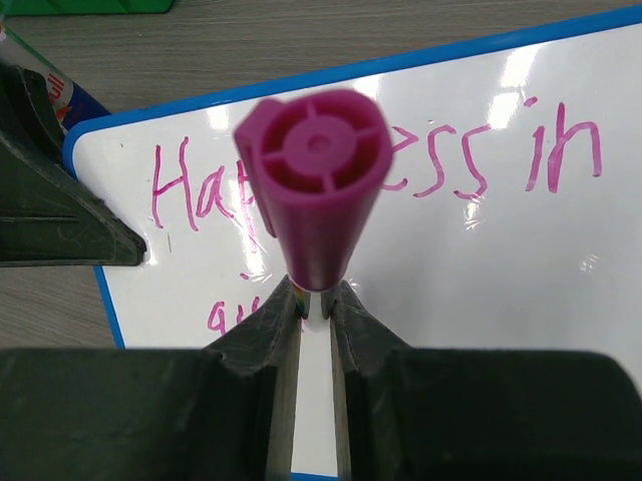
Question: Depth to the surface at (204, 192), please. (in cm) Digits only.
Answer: 19.0

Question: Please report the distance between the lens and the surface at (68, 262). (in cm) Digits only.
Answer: 20.2

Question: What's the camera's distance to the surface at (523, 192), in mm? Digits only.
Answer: 151

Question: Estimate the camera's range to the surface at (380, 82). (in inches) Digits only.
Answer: 6.1

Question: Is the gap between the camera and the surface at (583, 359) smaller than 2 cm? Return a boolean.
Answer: False

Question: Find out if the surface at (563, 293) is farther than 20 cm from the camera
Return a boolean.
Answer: False

